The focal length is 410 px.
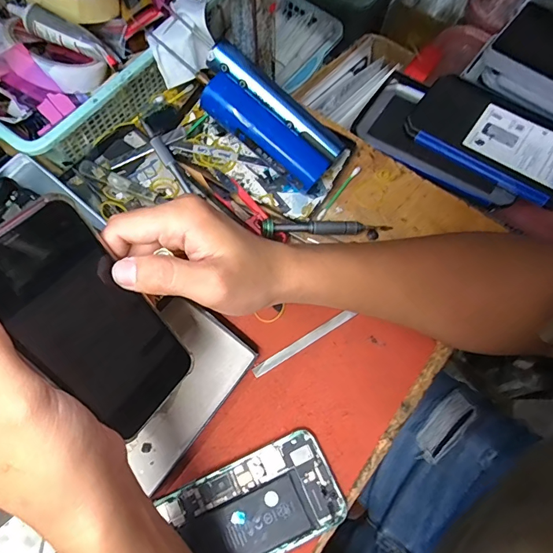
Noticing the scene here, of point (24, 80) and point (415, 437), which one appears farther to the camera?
point (415, 437)

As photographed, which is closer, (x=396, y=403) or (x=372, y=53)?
(x=396, y=403)

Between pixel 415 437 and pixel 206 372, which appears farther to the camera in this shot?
pixel 415 437

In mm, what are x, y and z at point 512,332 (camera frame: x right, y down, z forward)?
(175, 42, 309)

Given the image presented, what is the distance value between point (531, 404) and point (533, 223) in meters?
0.548

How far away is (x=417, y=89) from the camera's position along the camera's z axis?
17.88 inches

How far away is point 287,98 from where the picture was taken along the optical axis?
38.7cm

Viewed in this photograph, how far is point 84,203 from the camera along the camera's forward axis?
377mm

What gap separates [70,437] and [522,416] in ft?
2.958

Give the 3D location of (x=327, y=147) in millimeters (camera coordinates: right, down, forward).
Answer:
(48, -123, 392)

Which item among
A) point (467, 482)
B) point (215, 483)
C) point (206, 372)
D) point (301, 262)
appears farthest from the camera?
point (467, 482)

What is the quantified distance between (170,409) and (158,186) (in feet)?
0.713

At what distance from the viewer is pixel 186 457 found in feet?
1.085

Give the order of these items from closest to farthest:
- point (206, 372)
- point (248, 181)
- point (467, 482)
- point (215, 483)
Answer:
point (215, 483) → point (206, 372) → point (248, 181) → point (467, 482)

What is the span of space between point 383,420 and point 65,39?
442 mm

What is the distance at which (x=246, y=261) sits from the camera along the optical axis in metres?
0.253

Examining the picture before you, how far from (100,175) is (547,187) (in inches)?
16.90

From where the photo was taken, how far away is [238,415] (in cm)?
34.2

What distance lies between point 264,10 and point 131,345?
0.294 m

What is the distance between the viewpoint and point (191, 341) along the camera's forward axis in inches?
14.10

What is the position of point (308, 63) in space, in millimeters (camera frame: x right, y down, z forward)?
(43, -295, 574)

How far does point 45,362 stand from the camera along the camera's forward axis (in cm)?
22.2

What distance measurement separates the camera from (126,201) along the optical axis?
40.3cm
